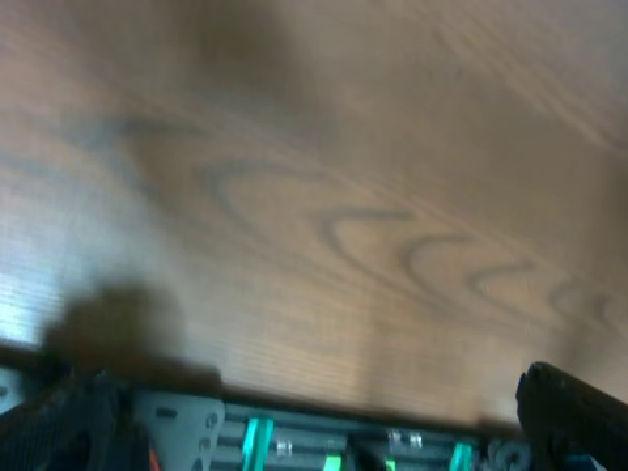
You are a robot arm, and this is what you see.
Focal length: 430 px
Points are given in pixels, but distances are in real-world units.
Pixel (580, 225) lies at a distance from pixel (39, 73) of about 23.7 inches.
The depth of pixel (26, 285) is 11.7 inches.
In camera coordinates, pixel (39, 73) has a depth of 11.7 inches.
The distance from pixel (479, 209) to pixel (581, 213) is 7.1 inches.
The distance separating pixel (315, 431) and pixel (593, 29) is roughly 23.6 inches.
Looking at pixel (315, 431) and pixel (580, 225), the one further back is pixel (580, 225).
